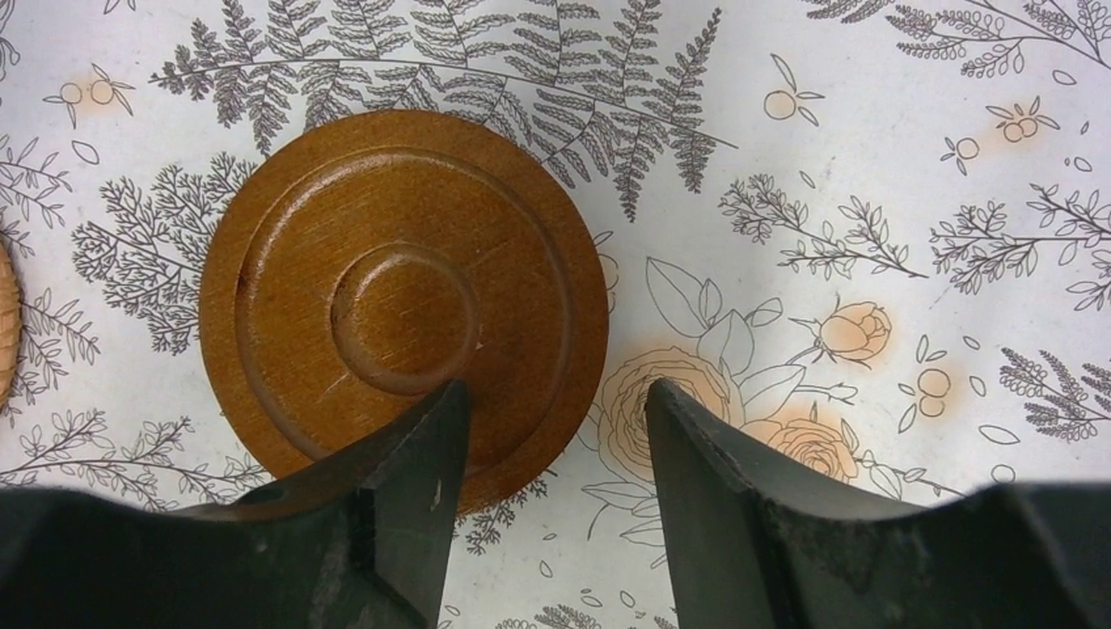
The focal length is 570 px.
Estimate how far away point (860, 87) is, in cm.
15.2
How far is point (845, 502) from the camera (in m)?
0.07
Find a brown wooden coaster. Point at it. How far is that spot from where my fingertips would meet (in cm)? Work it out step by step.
Where the fingertips would meet: pixel (557, 390), depth ≈ 14.9 cm
Brown wooden coaster: pixel (402, 269), depth ≈ 15.3 cm
Ahead = object depth − fingertip depth = 15.3 − 14.9 = 0.4 cm
Right of the fingertips ≈ -4.2 cm
Down from the fingertips ≈ -3.2 cm
Total distance = √(ahead² + right² + down²) = √(0.4² + (-4.2)² + (-3.2)²) = 5.3 cm
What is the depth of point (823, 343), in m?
0.16
